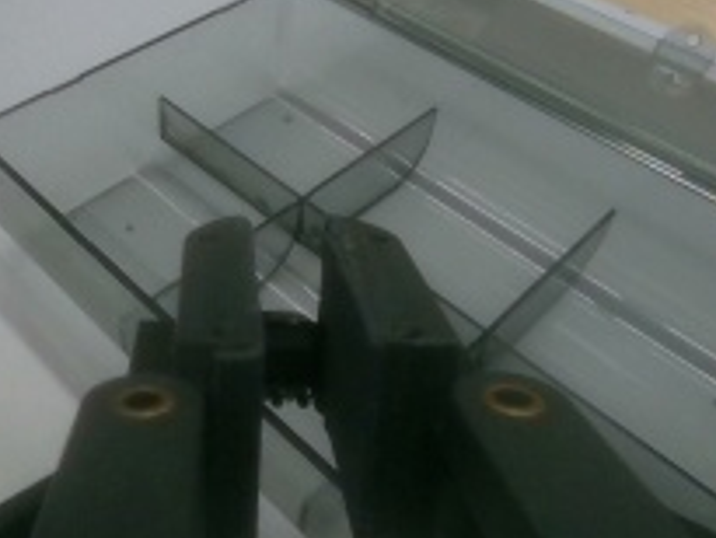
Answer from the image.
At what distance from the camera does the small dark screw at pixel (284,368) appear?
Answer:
approx. 10.3cm
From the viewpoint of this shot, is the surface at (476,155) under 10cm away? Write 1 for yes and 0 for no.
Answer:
0
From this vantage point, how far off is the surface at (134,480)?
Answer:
approx. 6.0cm
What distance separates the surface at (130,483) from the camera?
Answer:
approx. 5.9cm
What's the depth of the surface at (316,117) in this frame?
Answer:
approx. 26.5cm
